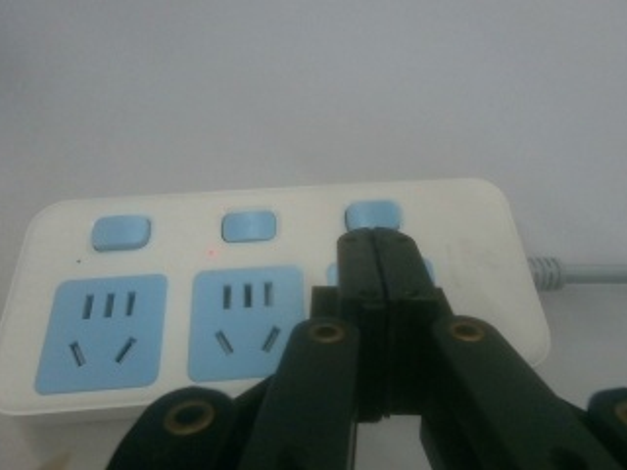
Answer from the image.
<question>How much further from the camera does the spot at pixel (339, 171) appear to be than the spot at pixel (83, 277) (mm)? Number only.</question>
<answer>56</answer>
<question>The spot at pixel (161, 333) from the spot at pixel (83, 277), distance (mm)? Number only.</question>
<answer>34</answer>
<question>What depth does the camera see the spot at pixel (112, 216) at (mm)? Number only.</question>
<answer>147</answer>
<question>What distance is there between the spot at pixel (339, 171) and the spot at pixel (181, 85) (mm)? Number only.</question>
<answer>96</answer>
